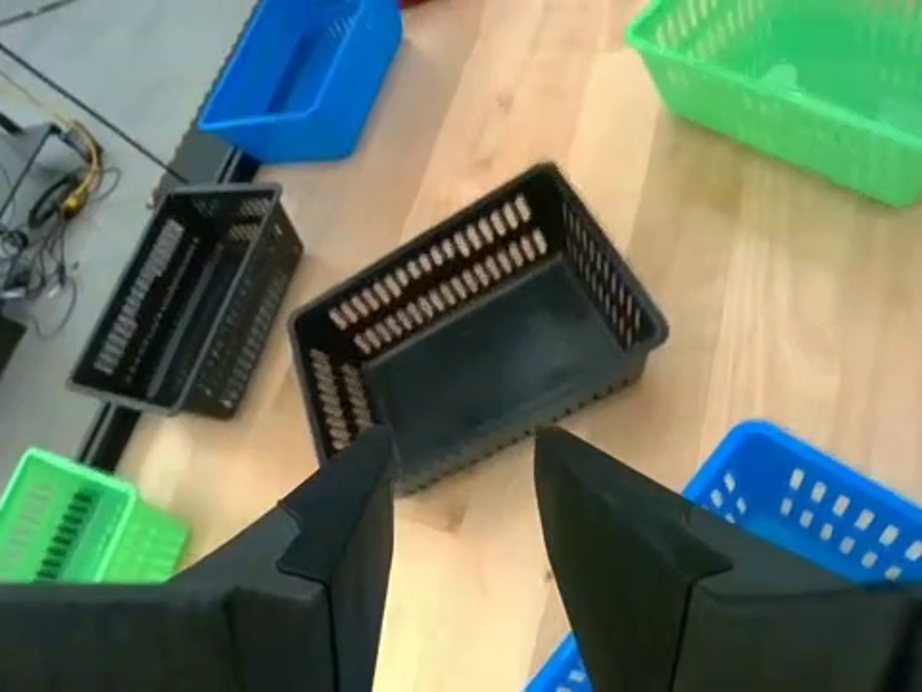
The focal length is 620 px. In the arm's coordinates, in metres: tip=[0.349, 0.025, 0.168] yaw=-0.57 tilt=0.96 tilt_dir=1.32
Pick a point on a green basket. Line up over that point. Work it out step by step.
Green basket: at (859, 85)
Where the gripper would land: (616, 609)
Error right in the picture ≈ 0.154 m
Error up in the picture ≈ 0.222 m
Picture right, in the arm's axes = (cos(yaw), sin(yaw)) = (cos(-0.57), sin(-0.57)) = (0.842, -0.540)
Picture up, in the arm's axes = (-sin(yaw), cos(yaw)) = (0.540, 0.842)
Move = error right · picture right + error up · picture up = 0.154 · (0.842, -0.540) + 0.222 · (0.540, 0.842) = (0.250, 0.104) m
Target = tip + move = (0.349, 0.025) + (0.250, 0.104) = (0.599, 0.129) m
Distance to move = √(0.250² + 0.104²) = 0.271 m
Lined up already (within 0.02 m)? 0.271 ≥ 0.02, so no
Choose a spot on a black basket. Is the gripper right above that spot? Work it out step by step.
Black basket: at (498, 325)
Where the gripper would land: (616, 609)
Error right in the picture ≈ -0.037 m
Error up in the picture ≈ 0.143 m
Picture right, in the arm's axes = (cos(yaw), sin(yaw)) = (cos(-0.57), sin(-0.57)) = (0.842, -0.540)
Picture up, in the arm's axes = (-sin(yaw), cos(yaw)) = (0.540, 0.842)
Move = error right · picture right + error up · picture up = -0.037 · (0.842, -0.540) + 0.143 · (0.540, 0.842) = (0.046, 0.140) m
Target = tip + move = (0.349, 0.025) + (0.046, 0.140) = (0.395, 0.165) m
Distance to move = √(0.046² + 0.140²) = 0.147 m
Lined up (within 0.02 m)? 0.147 ≥ 0.02, so no
